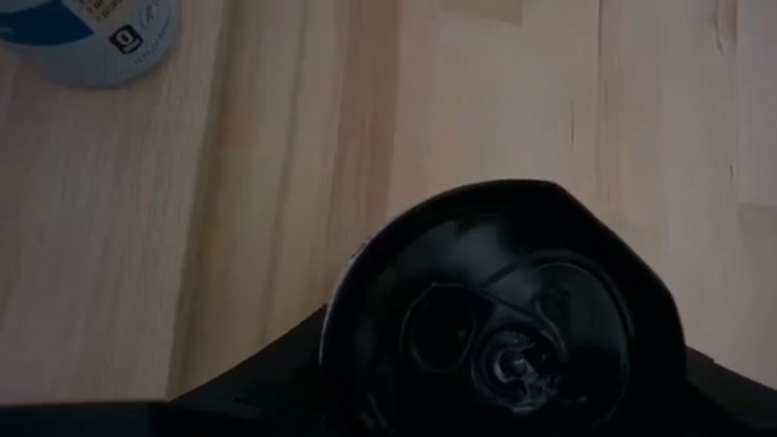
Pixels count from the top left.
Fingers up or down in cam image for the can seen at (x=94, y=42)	Up.
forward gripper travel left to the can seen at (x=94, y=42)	5.5 centimetres.
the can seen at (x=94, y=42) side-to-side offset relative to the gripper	Left by 11.7 centimetres.
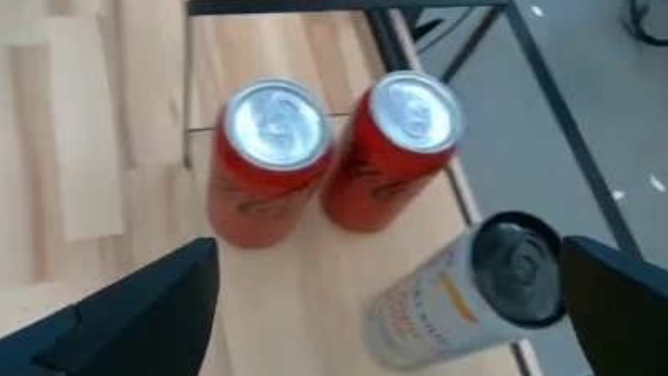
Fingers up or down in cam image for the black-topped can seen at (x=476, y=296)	Down.
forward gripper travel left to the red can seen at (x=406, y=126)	19.4 centimetres.
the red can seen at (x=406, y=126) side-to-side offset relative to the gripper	Right by 2.3 centimetres.
